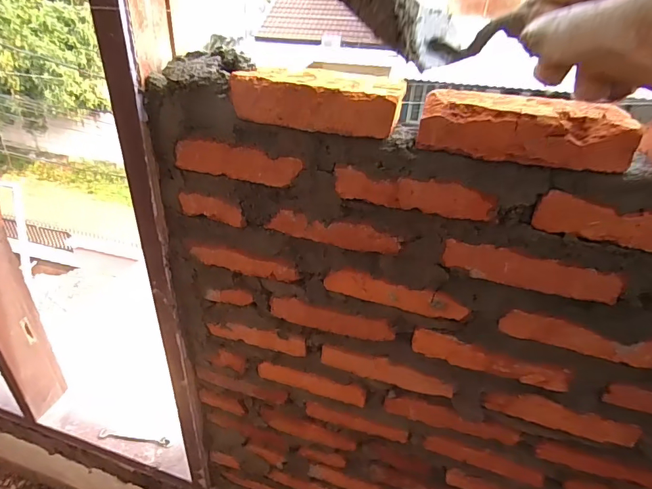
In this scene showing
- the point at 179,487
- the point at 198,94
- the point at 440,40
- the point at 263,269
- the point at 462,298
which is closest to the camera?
the point at 440,40

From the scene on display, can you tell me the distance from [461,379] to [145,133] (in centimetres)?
55.2

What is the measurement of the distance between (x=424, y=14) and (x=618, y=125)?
0.690 ft

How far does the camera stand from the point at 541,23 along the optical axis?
0.889 feet

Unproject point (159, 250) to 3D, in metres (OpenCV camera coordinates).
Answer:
(-0.262, 0.009, 0.628)

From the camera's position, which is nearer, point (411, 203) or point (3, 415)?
point (411, 203)

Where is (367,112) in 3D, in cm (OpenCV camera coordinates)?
(4.3, -14.0, 44.5)

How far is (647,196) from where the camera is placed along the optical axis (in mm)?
425

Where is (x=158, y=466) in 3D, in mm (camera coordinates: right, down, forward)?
(-451, 596, 1082)

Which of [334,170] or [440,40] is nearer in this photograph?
[440,40]

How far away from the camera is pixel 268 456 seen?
89.7 cm

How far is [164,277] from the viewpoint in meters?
0.656

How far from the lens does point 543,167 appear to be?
440 millimetres

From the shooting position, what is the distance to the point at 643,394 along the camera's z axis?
55.1 centimetres

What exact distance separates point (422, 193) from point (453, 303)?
0.529 feet

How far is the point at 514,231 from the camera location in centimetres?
47.7

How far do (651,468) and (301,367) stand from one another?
505 mm

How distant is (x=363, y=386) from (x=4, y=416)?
4.209 ft

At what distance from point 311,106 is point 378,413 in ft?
1.685

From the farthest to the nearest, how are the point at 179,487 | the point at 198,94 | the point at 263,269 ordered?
the point at 179,487
the point at 263,269
the point at 198,94

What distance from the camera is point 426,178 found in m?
0.470

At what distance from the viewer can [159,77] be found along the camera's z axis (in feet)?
1.638

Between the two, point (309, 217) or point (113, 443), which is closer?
point (309, 217)
